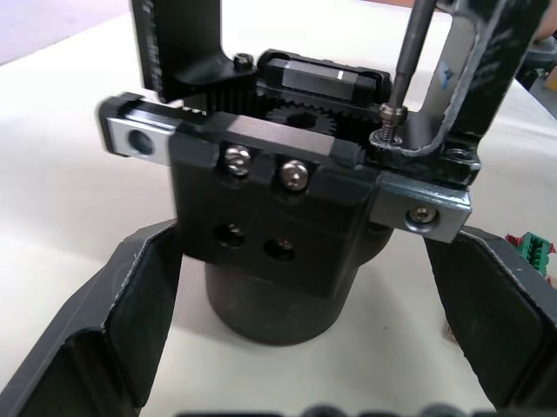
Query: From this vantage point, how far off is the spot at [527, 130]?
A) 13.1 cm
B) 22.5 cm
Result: B
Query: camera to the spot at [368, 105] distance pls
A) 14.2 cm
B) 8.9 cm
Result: B
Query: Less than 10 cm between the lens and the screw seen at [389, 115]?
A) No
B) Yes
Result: B
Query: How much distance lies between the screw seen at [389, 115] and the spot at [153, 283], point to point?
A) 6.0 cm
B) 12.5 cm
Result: A
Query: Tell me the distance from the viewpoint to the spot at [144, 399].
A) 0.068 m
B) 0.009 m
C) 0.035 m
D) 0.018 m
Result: A
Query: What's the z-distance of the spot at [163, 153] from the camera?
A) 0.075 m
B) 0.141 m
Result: A
